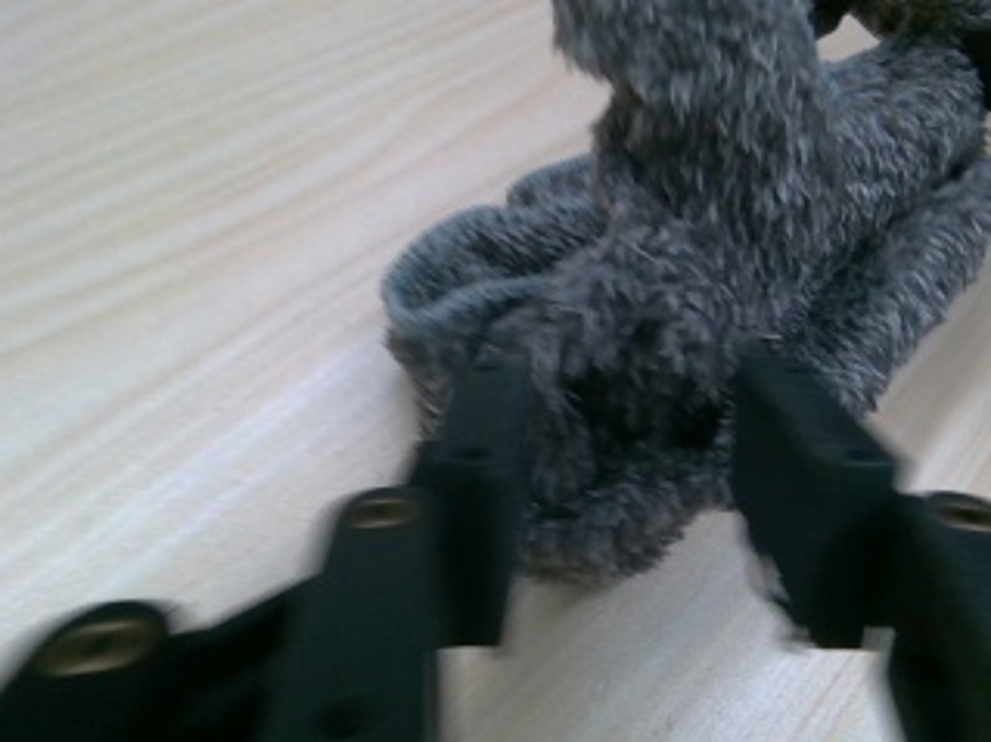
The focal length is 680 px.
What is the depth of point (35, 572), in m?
0.129
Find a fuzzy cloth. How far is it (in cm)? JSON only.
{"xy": [694, 293], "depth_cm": 11.6}
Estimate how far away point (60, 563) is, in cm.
13.1
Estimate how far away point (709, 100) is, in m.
0.100
